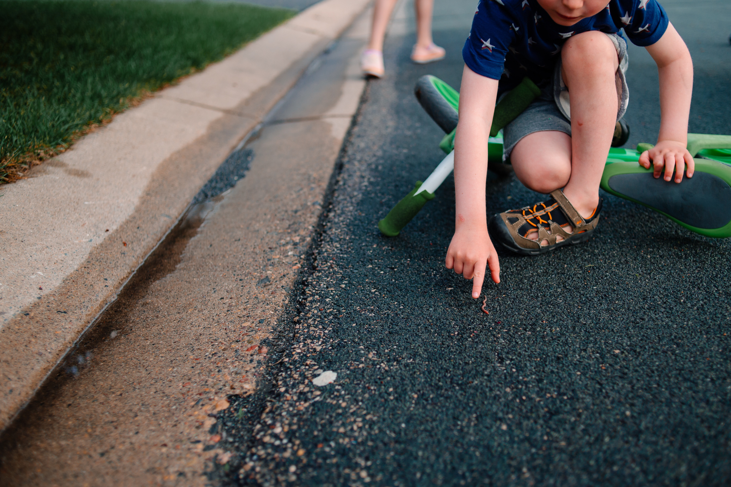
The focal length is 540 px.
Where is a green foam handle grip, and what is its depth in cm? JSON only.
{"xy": [513, 104], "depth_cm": 84.8}
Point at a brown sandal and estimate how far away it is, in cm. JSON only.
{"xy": [544, 225], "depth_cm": 81.8}
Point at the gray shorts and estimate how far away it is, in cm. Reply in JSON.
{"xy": [560, 104], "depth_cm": 85.2}
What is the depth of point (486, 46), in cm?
73.1
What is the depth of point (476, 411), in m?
0.597
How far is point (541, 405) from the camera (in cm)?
59.8
